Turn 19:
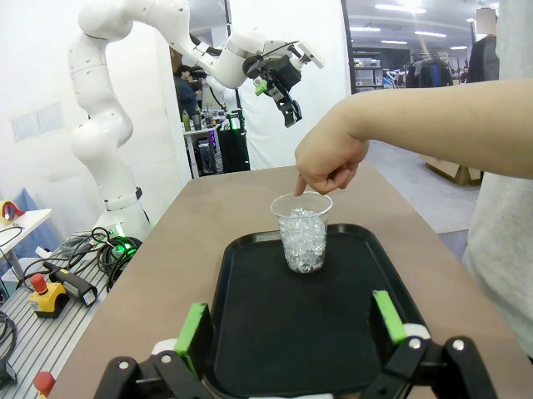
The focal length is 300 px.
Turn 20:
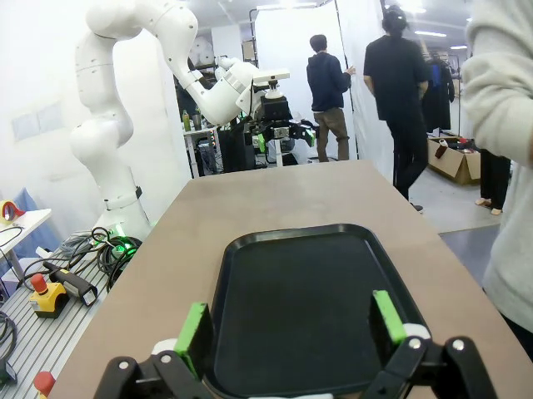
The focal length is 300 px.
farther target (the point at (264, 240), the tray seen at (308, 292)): The point at (264, 240)
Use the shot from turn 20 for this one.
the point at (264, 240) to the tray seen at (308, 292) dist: 16.3cm
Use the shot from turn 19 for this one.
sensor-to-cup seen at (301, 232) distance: 40.5cm
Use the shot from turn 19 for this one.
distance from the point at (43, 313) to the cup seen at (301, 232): 63.8cm
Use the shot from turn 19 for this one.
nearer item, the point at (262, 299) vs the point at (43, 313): The point at (262, 299)
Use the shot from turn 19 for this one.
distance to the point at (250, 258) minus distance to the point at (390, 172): -282.6cm
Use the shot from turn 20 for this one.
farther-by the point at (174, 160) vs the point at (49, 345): 143.7cm
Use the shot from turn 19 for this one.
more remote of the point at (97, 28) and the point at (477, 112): The point at (97, 28)
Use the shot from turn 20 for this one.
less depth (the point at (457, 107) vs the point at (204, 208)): The point at (204, 208)
